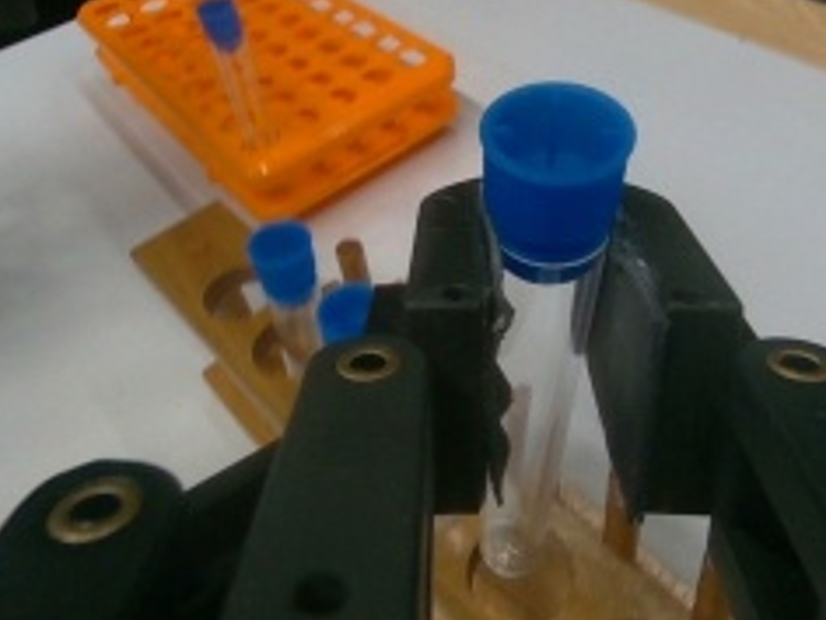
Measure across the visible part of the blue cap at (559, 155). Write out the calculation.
Real span ≈ 1.8 cm
Edge pixels: (555, 81), (565, 263)
Span in pixels = sqrt((565 - 555)^2 + (263 - 81)^2) = 182 px
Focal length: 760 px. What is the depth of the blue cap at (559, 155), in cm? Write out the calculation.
Distance from the camera = focal length * real span / span in pixels = 760 * 1.8 / 182 = 7.5 cm
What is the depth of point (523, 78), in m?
0.45
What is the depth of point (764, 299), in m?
0.31
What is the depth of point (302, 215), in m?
0.38
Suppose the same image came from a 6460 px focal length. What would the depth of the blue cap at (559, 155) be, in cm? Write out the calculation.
Distance from the camera = focal length * real span / span in pixels = 6460 * 1.8 / 182 = 63.9 cm
